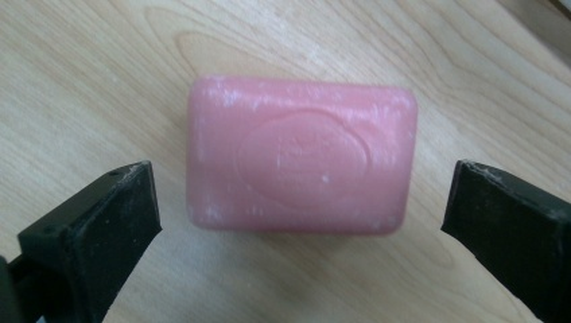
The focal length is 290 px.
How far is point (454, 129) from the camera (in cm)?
12.5
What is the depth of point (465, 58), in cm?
12.2
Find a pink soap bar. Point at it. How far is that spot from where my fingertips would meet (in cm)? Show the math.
Where the fingertips would meet: at (307, 183), depth ≈ 11.2 cm
Pink soap bar: at (302, 144), depth ≈ 9.3 cm
Ahead = object depth − fingertip depth = 9.3 − 11.2 = -1.9 cm
Right of the fingertips ≈ -0.3 cm
Down from the fingertips ≈ -1.4 cm
Total distance = √(ahead² + right² + down²) = √((-1.9)² + (-0.3)² + (-1.4)²) = 2.4 cm
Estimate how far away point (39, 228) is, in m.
0.06
